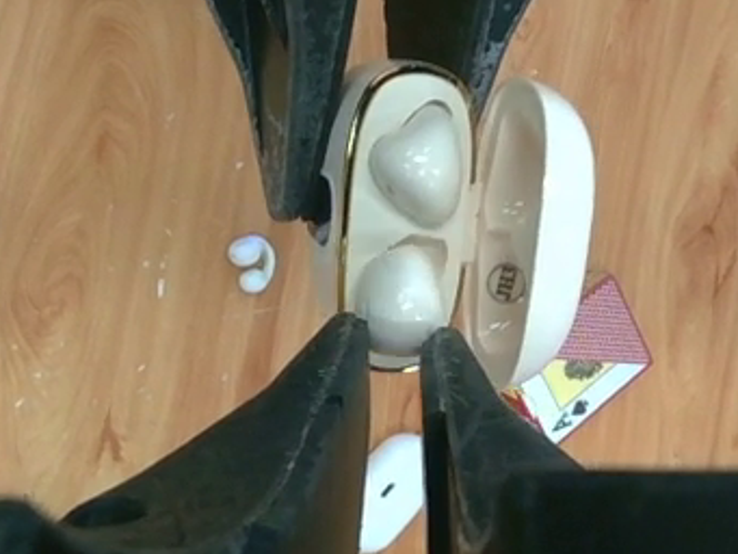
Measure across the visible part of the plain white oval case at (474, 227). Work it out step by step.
Real span ≈ 4.2 cm
Opposite edges: (333, 206), (588, 244)
Apparent span = √((588 - 333)² + (244 - 206)²) = 258 px
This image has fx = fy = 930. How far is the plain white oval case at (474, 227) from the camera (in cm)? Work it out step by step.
Depth = focal length × real span / apparent span = 930 × 4.2 / 258 = 15.1 cm
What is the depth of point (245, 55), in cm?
17.6
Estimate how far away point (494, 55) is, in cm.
16.3
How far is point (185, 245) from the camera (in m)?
0.446
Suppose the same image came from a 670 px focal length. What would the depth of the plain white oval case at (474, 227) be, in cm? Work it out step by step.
Depth = focal length × real span / apparent span = 670 × 4.2 / 258 = 10.9 cm
